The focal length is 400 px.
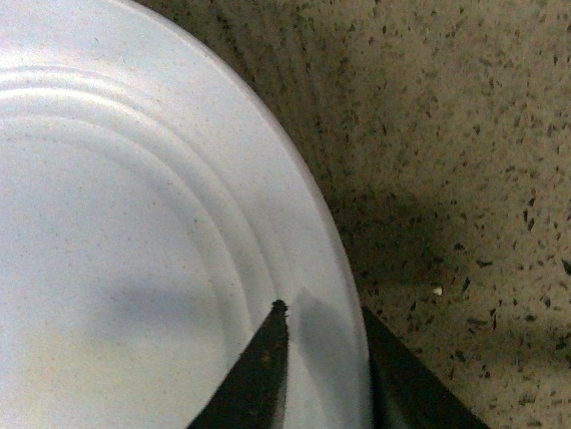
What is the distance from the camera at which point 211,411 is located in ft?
0.21

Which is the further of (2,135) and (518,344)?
(2,135)

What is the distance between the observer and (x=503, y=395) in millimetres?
105

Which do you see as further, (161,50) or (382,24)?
(382,24)

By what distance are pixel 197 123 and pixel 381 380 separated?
0.255 feet

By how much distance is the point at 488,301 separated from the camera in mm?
109

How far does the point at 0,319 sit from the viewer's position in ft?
0.39

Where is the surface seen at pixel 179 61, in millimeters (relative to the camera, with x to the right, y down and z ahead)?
(-27, -39, 102)

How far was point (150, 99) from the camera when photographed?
0.11 meters

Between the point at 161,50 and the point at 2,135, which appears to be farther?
the point at 2,135

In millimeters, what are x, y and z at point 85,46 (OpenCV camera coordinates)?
(-57, -47, 113)

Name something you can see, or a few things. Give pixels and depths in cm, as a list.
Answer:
- pale plate (109, 235): 11.7 cm

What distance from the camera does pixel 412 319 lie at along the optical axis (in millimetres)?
110

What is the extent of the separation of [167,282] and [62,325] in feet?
0.12

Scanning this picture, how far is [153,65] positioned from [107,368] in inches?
3.39

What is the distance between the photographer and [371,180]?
0.12m

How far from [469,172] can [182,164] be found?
0.268 ft

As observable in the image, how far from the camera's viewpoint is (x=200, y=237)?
0.373 ft
